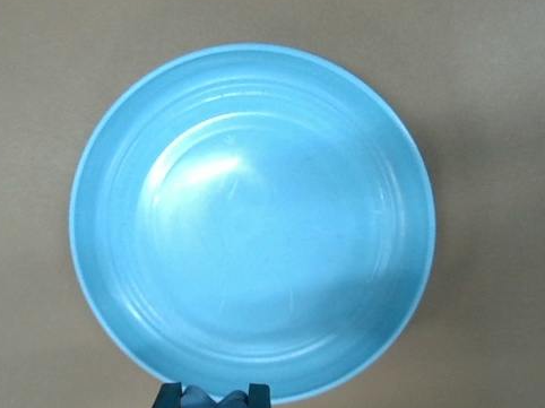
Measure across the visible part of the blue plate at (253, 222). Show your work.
Physical size ~ 19.7 cm
Edges: (72, 204), (433, 238)
Size in the image = sqrt((433 - 72)**2 + (238 - 204)**2) = 363 px
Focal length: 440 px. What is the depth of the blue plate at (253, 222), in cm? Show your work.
Distance = focal length * physical size / size in the image = 440 * 19.7 / 363 = 23.9 cm
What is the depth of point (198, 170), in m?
0.255
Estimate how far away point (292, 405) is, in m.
0.290
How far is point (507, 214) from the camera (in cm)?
24.6
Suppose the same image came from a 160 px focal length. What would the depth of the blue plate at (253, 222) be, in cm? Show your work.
Distance = focal length * physical size / size in the image = 160 * 19.7 / 363 = 8.7 cm
